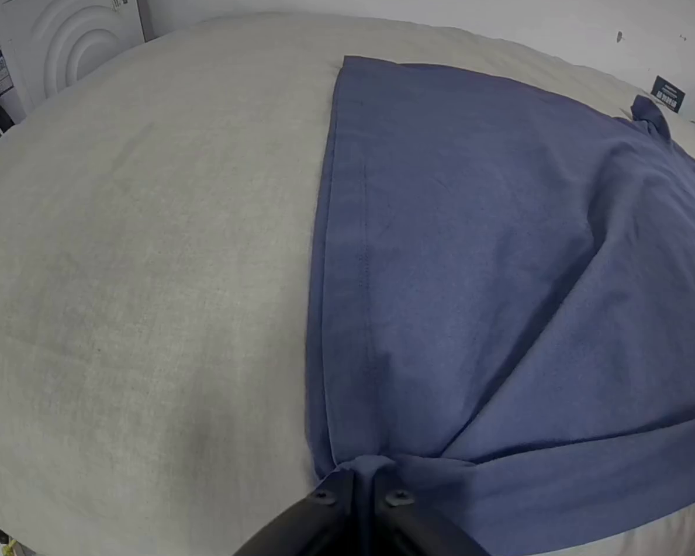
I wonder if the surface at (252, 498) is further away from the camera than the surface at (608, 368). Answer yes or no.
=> No.
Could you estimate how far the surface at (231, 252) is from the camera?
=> Depth: 15.7cm.
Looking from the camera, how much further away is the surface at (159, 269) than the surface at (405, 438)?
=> by 4.1cm
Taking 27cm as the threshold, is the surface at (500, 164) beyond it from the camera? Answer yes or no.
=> No.
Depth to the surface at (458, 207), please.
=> 18.2cm or so.
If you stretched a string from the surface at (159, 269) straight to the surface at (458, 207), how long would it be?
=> approx 16.3cm
